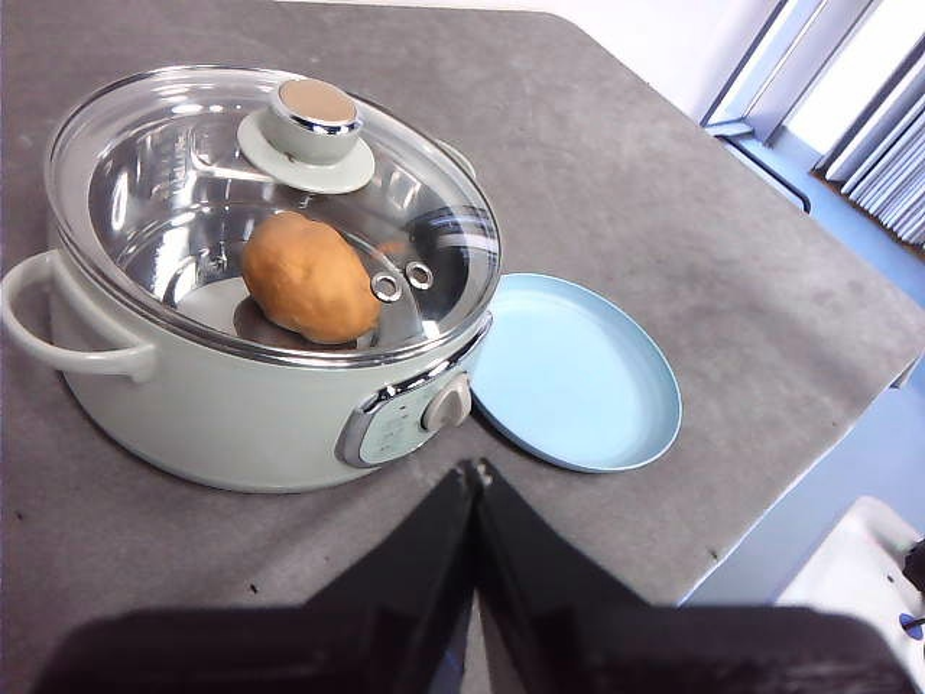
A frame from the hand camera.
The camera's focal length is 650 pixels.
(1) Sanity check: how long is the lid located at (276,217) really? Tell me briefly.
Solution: Around 0.238 metres, longest side.
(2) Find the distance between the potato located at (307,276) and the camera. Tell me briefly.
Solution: Around 0.378 metres.
